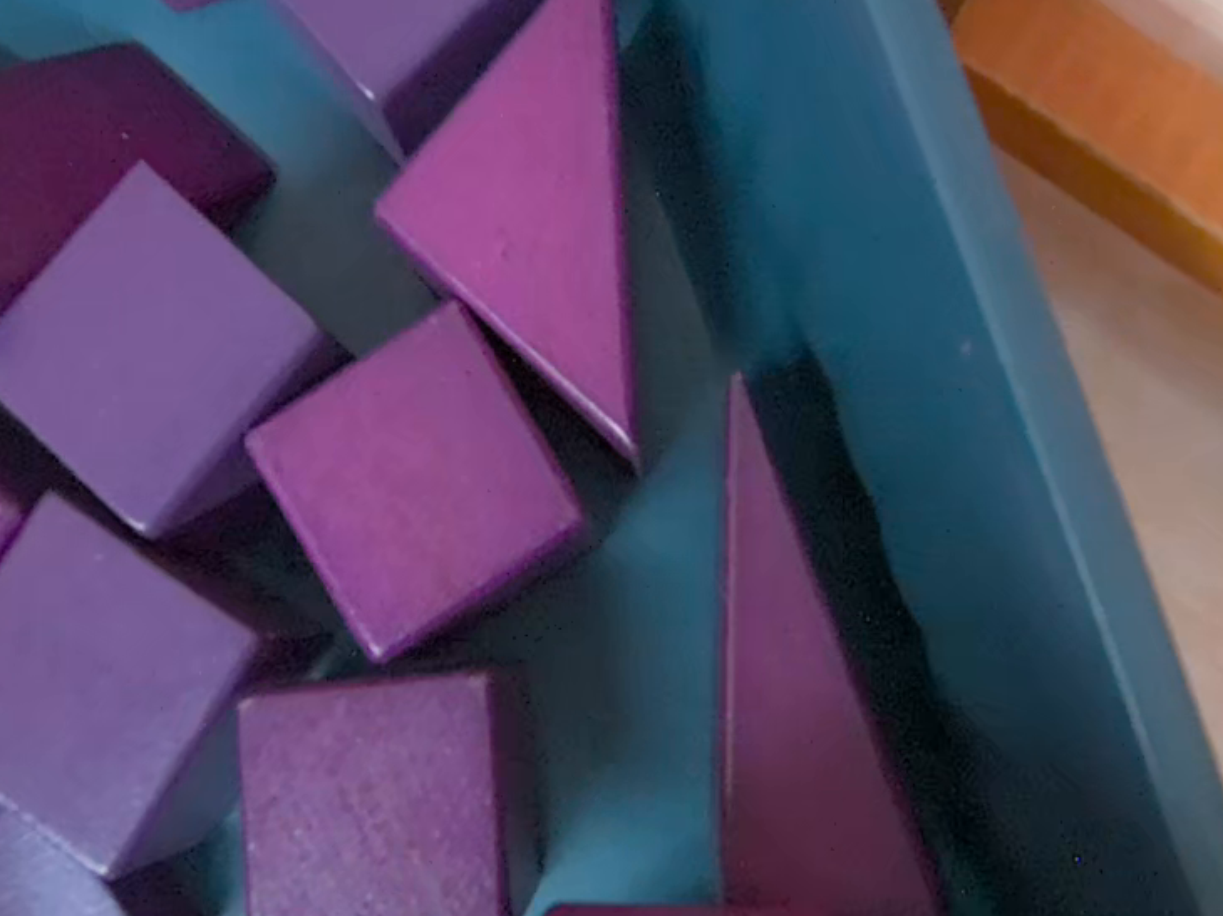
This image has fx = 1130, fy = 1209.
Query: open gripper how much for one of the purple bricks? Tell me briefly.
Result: That'd be about 3.0 centimeters.
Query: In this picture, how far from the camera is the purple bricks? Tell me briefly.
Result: I'd say 13.1 centimeters.
